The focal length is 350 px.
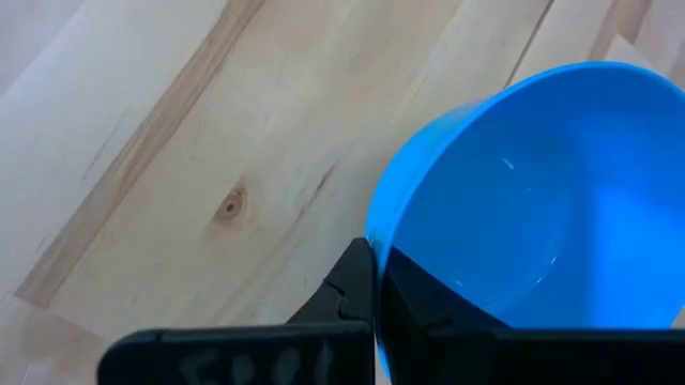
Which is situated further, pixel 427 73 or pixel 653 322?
pixel 427 73

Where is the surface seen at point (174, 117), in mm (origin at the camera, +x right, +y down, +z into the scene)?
(-70, -32, 141)

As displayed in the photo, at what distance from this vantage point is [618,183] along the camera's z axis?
131mm

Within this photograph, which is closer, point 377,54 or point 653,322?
point 653,322

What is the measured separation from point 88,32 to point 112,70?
17 millimetres

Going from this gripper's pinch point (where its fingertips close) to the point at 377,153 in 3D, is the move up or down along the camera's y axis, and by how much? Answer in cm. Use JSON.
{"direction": "up", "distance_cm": 3.9}

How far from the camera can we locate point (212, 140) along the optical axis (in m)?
0.144

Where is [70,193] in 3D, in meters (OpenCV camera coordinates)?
(-0.105, -0.001, 0.130)

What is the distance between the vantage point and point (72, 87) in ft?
0.434

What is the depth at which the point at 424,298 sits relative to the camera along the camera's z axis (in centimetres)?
6.9

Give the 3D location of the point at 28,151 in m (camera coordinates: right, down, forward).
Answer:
(-0.118, -0.017, 0.128)

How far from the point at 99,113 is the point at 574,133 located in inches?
7.12

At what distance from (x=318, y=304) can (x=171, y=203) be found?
98 millimetres

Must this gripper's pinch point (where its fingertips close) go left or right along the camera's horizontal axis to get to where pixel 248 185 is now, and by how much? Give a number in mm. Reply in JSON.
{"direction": "left", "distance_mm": 51}

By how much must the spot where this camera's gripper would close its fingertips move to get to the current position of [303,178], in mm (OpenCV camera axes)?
(-28, -27, 42)

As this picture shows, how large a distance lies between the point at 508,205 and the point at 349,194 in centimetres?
6.8

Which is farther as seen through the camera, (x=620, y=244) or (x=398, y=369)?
(x=620, y=244)

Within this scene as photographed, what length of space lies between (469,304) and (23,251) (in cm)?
15.3

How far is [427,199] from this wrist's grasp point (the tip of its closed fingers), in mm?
38

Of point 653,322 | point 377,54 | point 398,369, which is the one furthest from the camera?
point 377,54

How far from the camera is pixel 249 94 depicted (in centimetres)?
14.8

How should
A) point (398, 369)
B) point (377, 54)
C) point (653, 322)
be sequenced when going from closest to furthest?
1. point (398, 369)
2. point (653, 322)
3. point (377, 54)

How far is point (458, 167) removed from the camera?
135 millimetres

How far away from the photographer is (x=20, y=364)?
124 mm

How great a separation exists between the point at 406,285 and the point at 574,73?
8.2cm

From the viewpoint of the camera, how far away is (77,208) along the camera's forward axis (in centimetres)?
13.0

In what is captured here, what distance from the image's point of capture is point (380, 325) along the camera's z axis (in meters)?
0.088
